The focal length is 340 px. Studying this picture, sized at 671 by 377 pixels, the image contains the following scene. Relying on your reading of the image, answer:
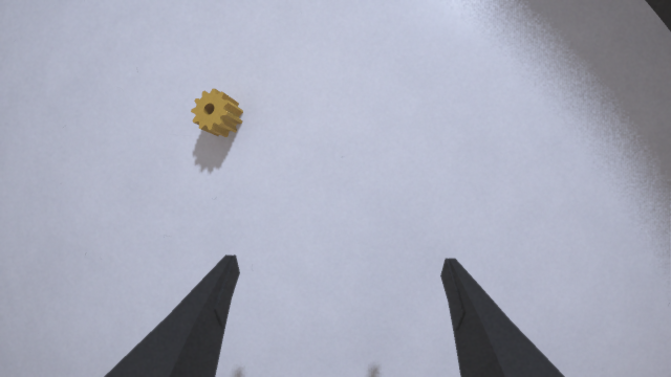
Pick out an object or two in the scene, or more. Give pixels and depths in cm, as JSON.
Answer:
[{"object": "gear", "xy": [220, 115], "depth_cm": 17.5}]

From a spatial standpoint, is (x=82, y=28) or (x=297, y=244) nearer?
(x=297, y=244)

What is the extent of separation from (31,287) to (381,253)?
1.044 feet

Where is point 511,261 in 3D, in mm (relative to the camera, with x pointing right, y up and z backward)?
(96, -40, -167)

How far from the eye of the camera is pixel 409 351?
0.568ft

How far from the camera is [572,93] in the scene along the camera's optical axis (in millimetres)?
166

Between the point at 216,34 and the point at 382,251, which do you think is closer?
the point at 382,251

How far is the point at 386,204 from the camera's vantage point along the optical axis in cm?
18.0

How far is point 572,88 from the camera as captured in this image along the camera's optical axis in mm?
166

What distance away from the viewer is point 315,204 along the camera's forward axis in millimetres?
186

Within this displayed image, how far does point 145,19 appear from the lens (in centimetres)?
21.5

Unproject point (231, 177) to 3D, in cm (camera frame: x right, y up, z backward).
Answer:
(-6.1, 0.6, -19.4)

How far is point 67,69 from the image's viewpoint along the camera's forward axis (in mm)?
228

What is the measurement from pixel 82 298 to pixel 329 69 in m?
0.25

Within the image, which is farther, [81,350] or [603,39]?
[81,350]

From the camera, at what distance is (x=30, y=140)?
232 mm

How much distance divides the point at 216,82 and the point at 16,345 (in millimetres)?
363

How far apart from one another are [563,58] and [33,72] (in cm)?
45.6
